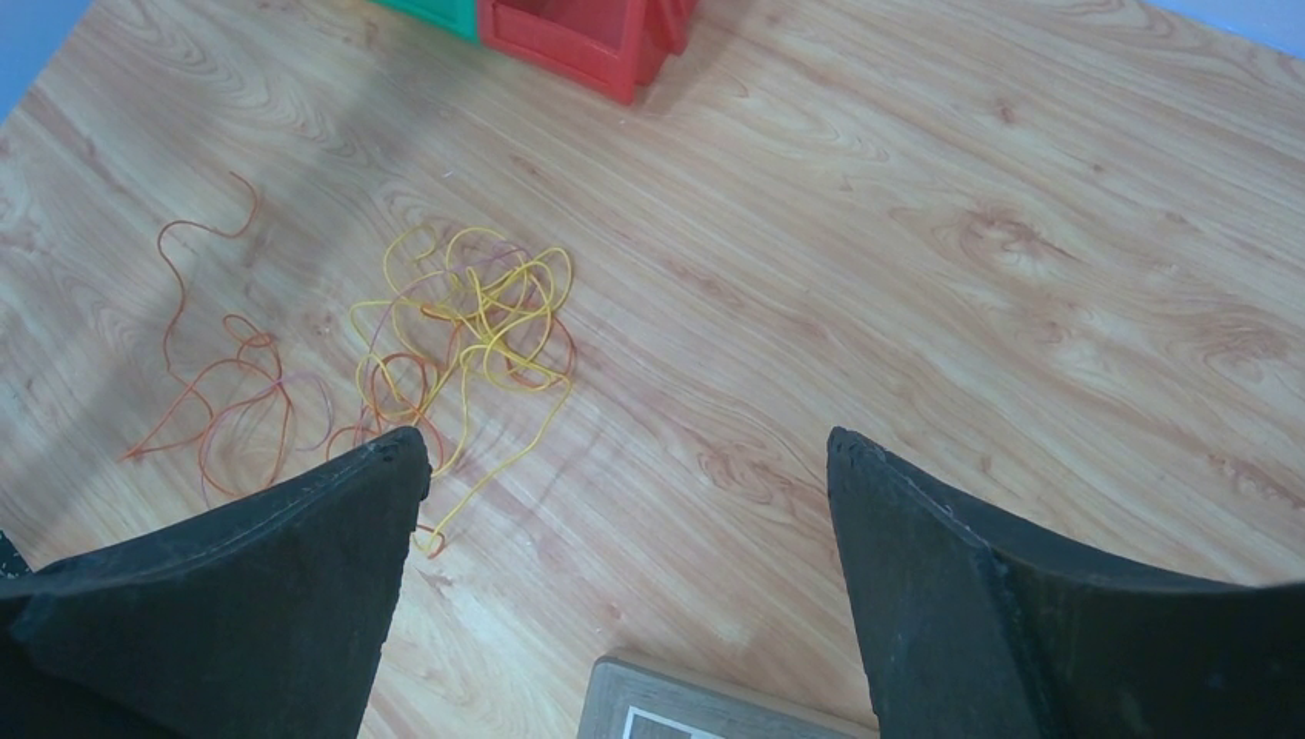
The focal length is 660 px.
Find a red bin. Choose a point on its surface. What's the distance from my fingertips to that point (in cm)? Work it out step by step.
Where the fingertips would meet: pixel (619, 446), depth ≈ 14.9 cm
Red bin: pixel (587, 46), depth ≈ 39.0 cm
Ahead = object depth − fingertip depth = 39.0 − 14.9 = 24.1 cm
Right of the fingertips ≈ -2.9 cm
Down from the fingertips ≈ -20.7 cm
Straight-line distance = √(ahead² + right² + down²) = √(24.1² + (-2.9)² + (-20.7)²) = 31.9 cm
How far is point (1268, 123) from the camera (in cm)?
33.2
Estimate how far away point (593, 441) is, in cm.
39.0
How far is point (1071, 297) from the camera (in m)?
0.339
